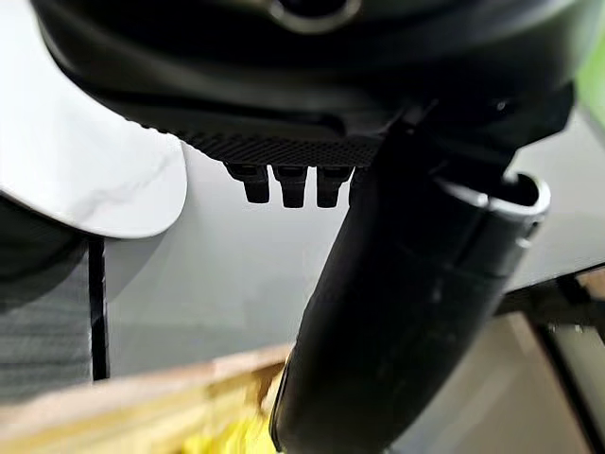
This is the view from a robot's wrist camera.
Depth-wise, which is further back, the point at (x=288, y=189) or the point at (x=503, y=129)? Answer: It would be the point at (x=288, y=189).
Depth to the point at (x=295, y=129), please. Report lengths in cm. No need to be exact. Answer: It's roughly 6 centimetres from the lens.
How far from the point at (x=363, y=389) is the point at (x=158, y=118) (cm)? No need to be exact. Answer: 7 centimetres or so.
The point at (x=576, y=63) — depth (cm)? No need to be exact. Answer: Roughly 4 centimetres.
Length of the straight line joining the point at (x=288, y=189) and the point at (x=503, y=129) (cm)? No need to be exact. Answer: Best guess: 12 centimetres.
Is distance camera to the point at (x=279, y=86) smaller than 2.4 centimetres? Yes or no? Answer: No.
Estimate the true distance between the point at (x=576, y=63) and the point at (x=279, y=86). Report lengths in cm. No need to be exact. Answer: It comes to 5 centimetres.
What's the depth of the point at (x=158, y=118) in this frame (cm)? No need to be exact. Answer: Its depth is about 6 centimetres.
